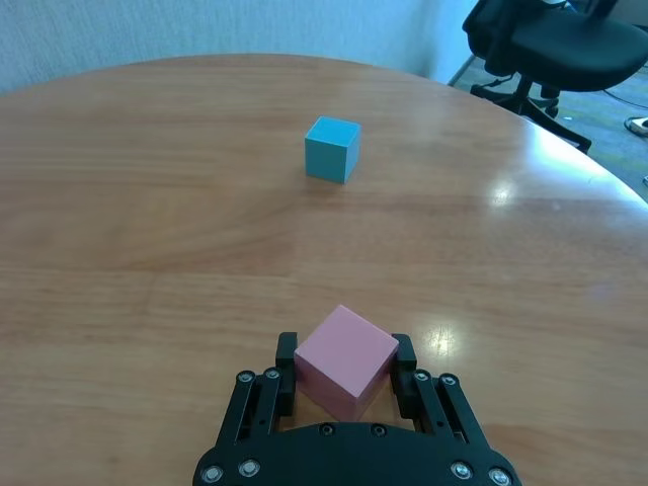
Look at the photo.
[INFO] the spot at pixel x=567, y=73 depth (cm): 121.1
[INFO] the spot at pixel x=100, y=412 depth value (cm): 16.8
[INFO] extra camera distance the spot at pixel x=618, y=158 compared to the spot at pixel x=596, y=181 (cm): 131.2
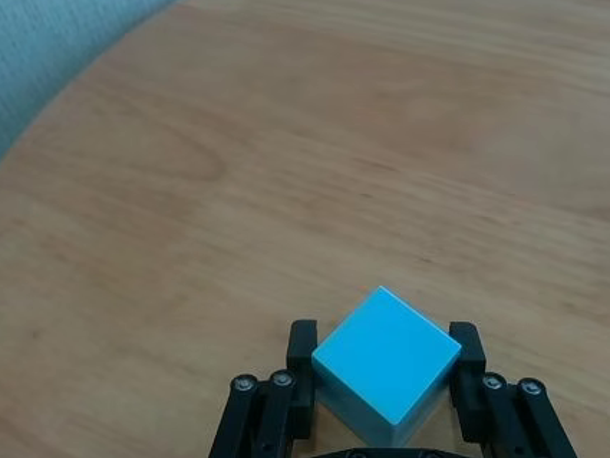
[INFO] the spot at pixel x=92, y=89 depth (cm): 29.3
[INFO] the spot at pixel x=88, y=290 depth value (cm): 21.7
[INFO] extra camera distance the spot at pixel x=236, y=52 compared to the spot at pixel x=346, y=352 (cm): 14.3
